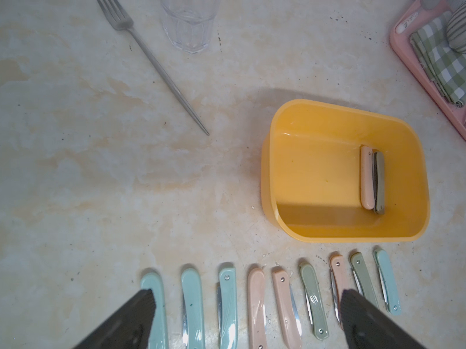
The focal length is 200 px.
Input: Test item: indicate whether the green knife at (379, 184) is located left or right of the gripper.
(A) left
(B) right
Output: (B)
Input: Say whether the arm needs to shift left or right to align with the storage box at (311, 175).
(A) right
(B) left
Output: (A)
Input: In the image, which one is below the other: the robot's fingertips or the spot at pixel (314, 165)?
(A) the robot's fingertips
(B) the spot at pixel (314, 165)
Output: (A)
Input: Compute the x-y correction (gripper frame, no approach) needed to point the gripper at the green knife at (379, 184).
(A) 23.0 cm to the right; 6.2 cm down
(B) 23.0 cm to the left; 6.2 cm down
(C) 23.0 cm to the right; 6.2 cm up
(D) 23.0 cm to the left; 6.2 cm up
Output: (A)
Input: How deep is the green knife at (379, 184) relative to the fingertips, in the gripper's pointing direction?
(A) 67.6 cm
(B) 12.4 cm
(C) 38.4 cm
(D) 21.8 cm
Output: (D)
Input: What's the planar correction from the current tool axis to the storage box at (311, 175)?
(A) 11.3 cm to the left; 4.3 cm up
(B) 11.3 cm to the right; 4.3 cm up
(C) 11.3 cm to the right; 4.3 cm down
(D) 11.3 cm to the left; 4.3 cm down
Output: (C)
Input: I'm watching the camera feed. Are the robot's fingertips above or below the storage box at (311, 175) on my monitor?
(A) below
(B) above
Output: (A)
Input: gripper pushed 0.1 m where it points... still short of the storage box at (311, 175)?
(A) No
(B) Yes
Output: (B)
